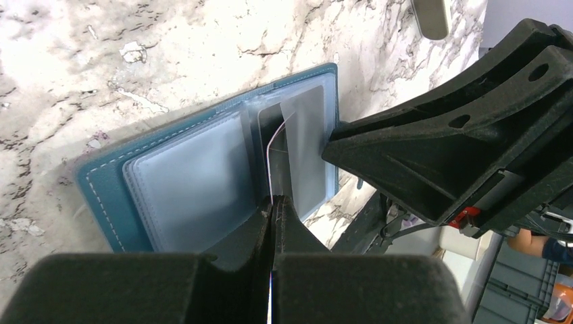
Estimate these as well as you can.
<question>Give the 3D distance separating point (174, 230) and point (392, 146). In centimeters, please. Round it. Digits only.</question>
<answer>12</answer>
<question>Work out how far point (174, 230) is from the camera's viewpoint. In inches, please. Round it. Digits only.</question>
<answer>5</answer>
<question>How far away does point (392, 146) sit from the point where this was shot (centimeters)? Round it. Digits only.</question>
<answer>16</answer>
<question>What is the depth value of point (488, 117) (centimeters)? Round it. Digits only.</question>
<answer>12</answer>
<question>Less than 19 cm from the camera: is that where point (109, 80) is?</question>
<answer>Yes</answer>
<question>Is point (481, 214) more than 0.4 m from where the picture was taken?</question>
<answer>No</answer>
